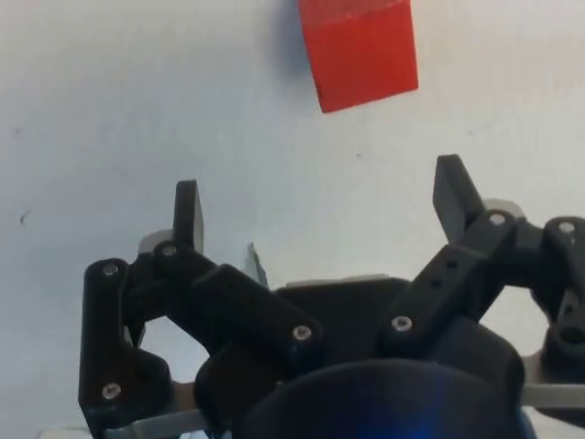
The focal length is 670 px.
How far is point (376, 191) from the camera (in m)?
0.446
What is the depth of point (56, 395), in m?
0.620
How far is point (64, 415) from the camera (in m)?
0.644
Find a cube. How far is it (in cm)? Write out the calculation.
Position in the image: (357, 50)
Opposite edges: (308, 57), (414, 45)
Size in the image = sqrt((414 - 308)^2 + (57 - 45)^2) = 107 px
True size ≈ 4.9 cm
Depth = focal length * true size / size in the image = 670 * 4.9 / 107 = 30.7 cm
